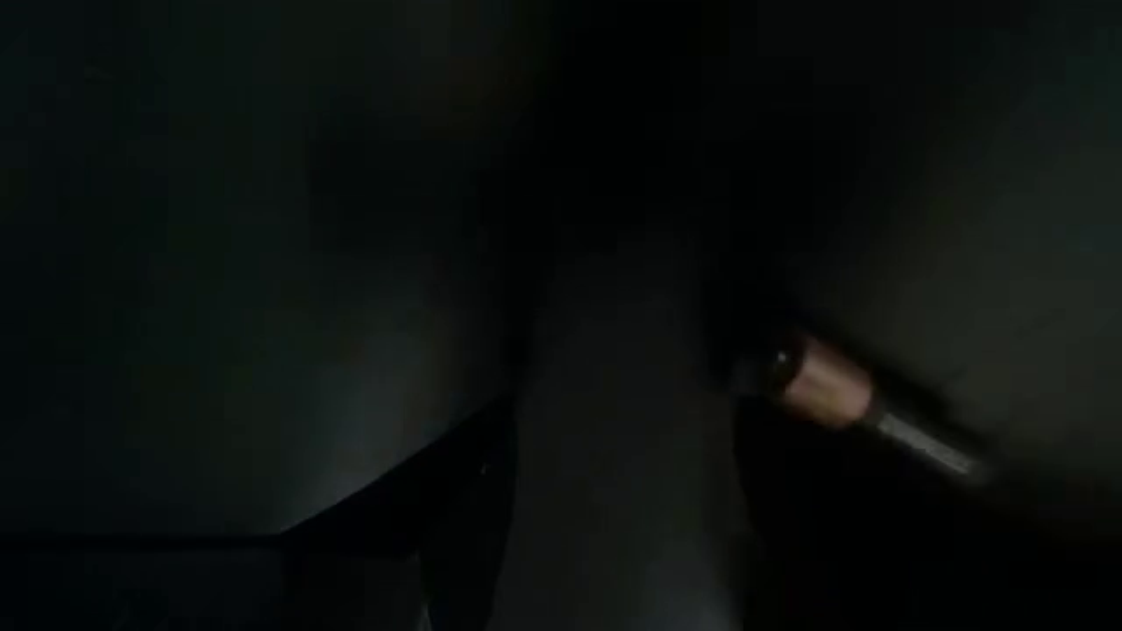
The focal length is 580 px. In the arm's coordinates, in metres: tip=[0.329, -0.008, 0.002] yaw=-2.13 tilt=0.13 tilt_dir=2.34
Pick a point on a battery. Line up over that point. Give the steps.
Battery: pixel (837, 395)
Spot straight below the gripper: (619, 386)
Offset right in the picture: about 0.041 m
Offset up in the picture: about 0.004 m
Picture right, in the arm's axes = (cos(yaw), sin(yaw)) = (cos(-2.13), sin(-2.13)) = (-0.531, -0.848)
Picture up, in the arm's axes = (-sin(yaw), cos(yaw)) = (0.848, -0.531)
Move = offset right * picture right + offset up * picture up = 0.041 * (-0.531, -0.848) + 0.004 * (0.848, -0.531) = (-0.018, -0.037) m
New position = tip + move = (0.329, -0.008) + (-0.018, -0.037) = (0.311, -0.045) m
Length of the move = sqrt((-0.018)^2 + (-0.037)^2) = 0.041 m
Lined up to begin with (within 0.02 m)? 0.041 >= 0.02, so no
